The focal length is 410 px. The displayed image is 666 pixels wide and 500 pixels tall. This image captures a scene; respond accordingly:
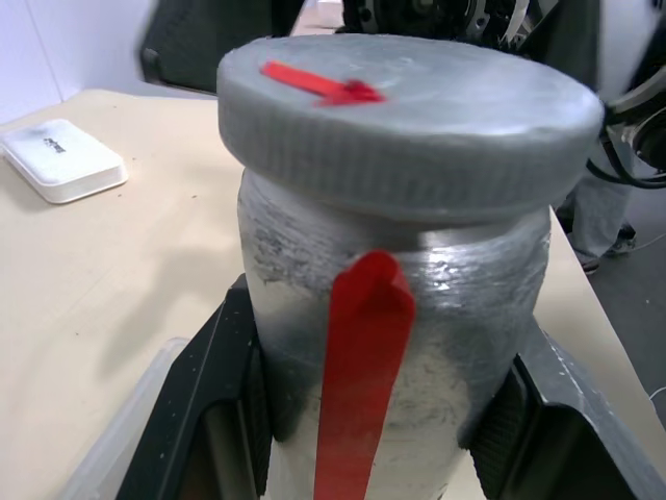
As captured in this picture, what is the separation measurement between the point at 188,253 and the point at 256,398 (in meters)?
0.28

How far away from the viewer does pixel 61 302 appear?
0.28m

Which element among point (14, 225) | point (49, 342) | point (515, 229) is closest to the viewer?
point (515, 229)

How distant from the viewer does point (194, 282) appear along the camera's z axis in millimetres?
300

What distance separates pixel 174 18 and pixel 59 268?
290 mm

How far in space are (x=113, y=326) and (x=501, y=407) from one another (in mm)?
264

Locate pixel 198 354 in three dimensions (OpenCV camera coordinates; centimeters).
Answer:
(-2.1, 1.6, 6.3)

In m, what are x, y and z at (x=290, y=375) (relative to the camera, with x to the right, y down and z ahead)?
(-0.006, 0.019, 0.062)

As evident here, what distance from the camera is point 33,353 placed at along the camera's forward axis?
0.25 meters

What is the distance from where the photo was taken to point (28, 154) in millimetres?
397

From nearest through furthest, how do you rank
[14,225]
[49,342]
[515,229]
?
1. [515,229]
2. [49,342]
3. [14,225]

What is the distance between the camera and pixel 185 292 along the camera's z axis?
11.55 inches

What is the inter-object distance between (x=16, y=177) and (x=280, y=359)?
1.599 feet

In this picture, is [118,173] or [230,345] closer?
[230,345]

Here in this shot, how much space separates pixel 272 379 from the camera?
67 mm

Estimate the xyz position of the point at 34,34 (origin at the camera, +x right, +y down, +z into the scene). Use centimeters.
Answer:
(-39.2, -28.4, 53.0)

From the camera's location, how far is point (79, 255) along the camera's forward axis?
32.2 cm

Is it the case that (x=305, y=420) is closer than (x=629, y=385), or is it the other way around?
(x=305, y=420)

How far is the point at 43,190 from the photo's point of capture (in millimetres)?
366

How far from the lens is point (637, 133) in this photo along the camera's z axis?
9.71 inches

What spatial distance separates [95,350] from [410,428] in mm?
248

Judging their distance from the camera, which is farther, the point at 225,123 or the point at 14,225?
the point at 14,225

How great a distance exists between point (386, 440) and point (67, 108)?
2.316 ft
